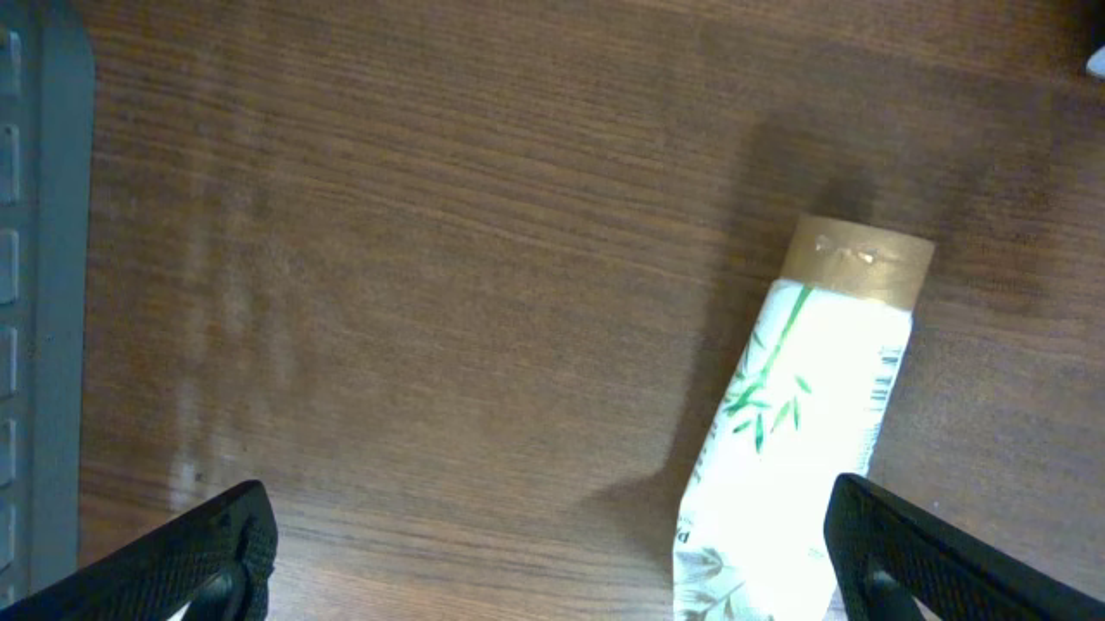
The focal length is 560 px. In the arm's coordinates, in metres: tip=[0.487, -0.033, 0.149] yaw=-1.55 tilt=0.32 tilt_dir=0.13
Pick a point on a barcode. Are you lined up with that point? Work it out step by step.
Barcode: pixel (888, 352)
Spot straight below the gripper: (564, 337)
Error right in the picture ~ 0.116 m
Error up in the picture ~ 0.007 m (as if seen from straight overhead; perspective puts the point's pixel below the landing spot)
Picture right, in the arm's axes = (cos(yaw), sin(yaw)) = (cos(-1.55), sin(-1.55)) = (0.021, -1.000)
Picture up, in the arm's axes = (-sin(yaw), cos(yaw)) = (1.000, 0.021)
Move = error right * picture right + error up * picture up = 0.116 * (0.021, -1.000) + 0.007 * (1.000, 0.021) = (0.009, -0.116) m
Target = tip + move = (0.487, -0.033) + (0.009, -0.116) = (0.496, -0.149) m
Distance to move = sqrt(0.009**2 + (-0.116)**2) = 0.116 m
Lined up (within 0.02 m)? 0.116 >= 0.02, so no
